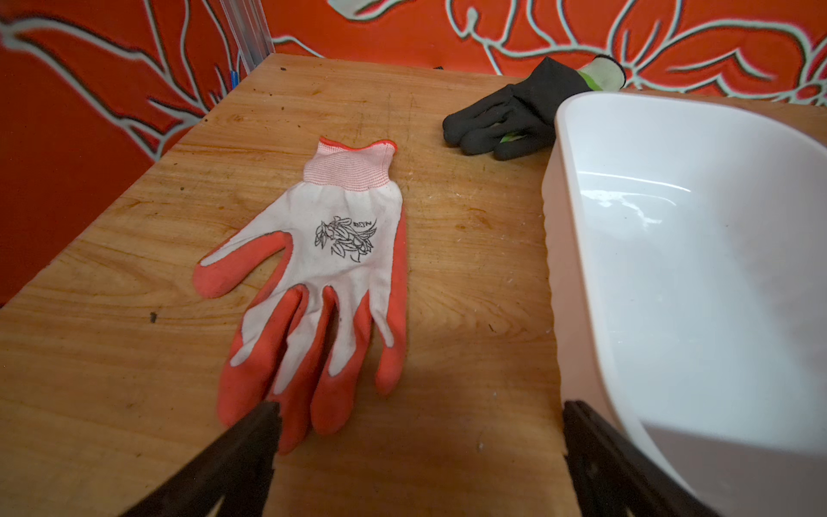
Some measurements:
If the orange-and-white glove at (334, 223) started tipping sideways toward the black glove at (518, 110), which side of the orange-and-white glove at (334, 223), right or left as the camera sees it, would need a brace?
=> right
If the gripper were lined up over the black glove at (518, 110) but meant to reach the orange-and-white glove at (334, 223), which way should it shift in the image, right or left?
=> left
